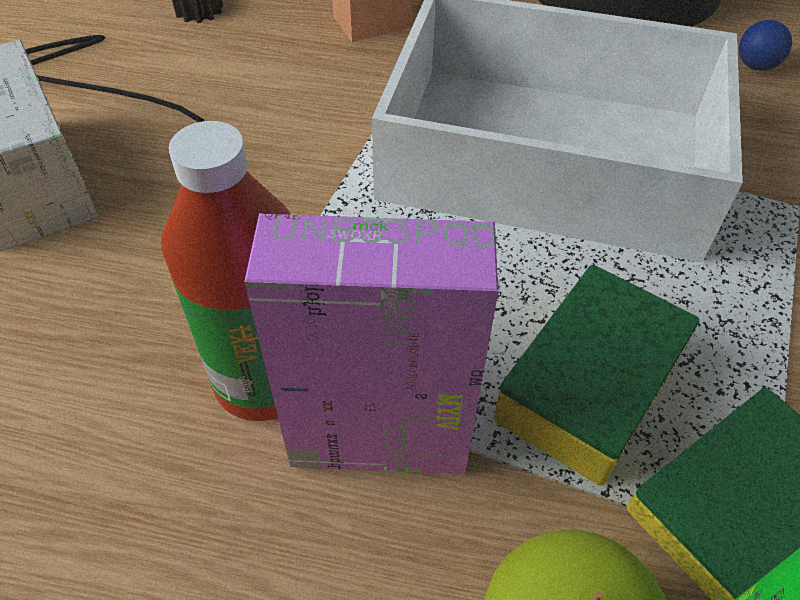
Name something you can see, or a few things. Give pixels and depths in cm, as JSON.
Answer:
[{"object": "bin", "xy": [565, 102], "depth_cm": 60.4}]

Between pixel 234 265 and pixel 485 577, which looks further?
pixel 485 577

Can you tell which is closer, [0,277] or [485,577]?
[485,577]

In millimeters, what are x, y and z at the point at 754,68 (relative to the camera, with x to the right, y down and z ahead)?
(303, -198, 632)

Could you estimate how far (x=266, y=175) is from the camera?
555mm

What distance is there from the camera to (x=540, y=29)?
1.878 feet

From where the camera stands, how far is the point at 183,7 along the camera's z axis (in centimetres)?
66.8

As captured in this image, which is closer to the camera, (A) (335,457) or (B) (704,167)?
(A) (335,457)

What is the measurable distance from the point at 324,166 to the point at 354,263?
293 mm

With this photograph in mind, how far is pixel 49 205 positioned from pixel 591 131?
402 millimetres

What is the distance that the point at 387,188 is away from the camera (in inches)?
20.66

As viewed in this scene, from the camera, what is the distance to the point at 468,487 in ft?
1.328

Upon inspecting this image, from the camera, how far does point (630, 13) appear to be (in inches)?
25.93

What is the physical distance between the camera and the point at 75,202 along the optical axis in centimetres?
50.8

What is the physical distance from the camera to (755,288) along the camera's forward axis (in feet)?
1.607

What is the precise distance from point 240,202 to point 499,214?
243 millimetres

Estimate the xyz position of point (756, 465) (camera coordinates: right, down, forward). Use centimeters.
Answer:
(18.5, 8.6, 38.4)

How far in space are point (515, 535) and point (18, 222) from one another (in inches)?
14.88
